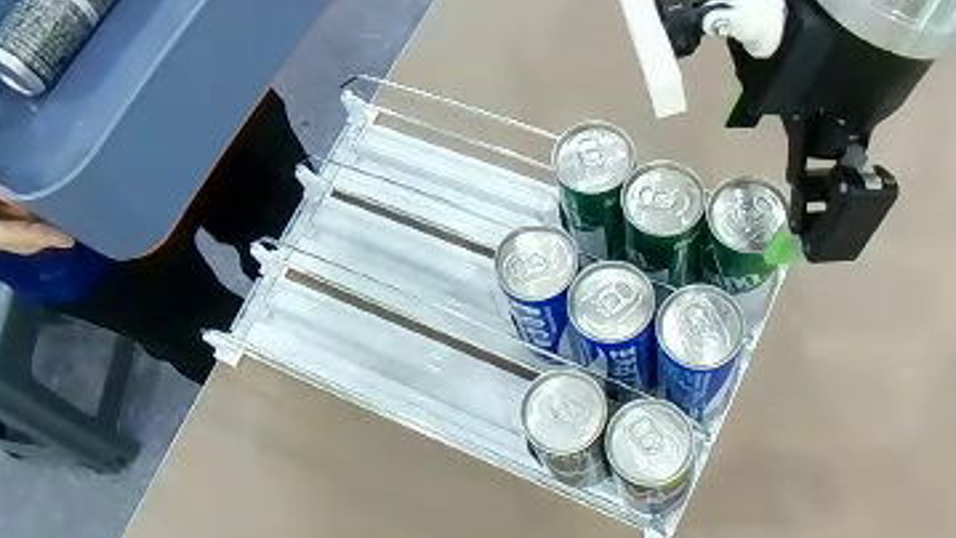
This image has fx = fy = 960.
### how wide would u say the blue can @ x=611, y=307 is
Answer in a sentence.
The blue can @ x=611, y=307 measures 45 mm across.

